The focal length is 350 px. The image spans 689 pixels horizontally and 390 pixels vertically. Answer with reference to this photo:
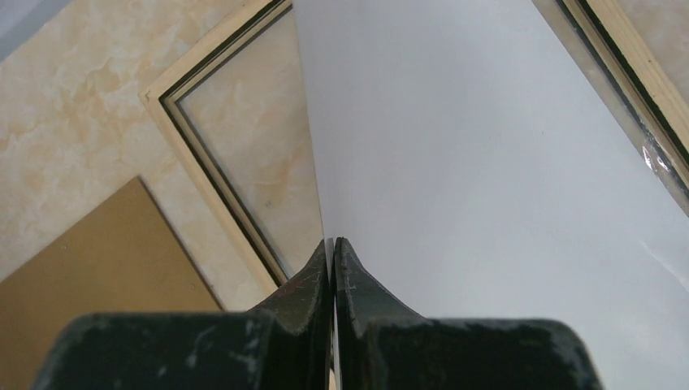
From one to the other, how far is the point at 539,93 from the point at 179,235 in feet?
1.092

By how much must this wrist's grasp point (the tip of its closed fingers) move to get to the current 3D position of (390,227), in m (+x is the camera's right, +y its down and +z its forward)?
(0.041, 0.004, 0.136)

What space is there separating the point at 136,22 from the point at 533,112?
0.354 m

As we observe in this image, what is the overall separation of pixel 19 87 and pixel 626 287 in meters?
0.577

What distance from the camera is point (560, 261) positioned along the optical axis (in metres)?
0.267

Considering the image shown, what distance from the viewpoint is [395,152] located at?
27.9cm

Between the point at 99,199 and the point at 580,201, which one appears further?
the point at 99,199

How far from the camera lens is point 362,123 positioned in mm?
281

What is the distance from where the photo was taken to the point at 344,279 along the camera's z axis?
98mm

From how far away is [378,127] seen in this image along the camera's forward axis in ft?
0.916

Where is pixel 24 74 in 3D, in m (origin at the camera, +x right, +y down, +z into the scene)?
(-0.324, -0.124, 0.351)

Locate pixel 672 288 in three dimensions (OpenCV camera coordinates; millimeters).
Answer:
(238, 66, 252)

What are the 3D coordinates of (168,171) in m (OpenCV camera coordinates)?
(-0.167, -0.025, 0.331)

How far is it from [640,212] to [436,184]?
0.147 meters

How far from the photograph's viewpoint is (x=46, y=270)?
14.60 inches

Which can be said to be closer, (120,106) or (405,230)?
(405,230)

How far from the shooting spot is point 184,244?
336mm

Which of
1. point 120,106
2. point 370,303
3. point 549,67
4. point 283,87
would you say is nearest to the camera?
point 370,303

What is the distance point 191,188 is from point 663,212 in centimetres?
38.2

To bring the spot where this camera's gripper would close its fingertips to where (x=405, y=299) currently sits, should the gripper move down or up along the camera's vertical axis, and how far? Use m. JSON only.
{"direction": "down", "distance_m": 0.064}

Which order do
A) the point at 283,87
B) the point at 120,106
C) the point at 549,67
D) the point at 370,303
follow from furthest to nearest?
the point at 120,106 > the point at 283,87 > the point at 549,67 > the point at 370,303

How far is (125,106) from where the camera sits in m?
0.332

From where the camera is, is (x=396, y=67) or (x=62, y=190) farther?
(x=62, y=190)

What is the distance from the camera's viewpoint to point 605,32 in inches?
9.32

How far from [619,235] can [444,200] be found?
0.129 m

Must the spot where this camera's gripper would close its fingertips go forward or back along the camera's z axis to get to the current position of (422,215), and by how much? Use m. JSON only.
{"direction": "forward", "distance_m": 0.133}

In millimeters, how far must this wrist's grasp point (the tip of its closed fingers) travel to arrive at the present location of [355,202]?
138
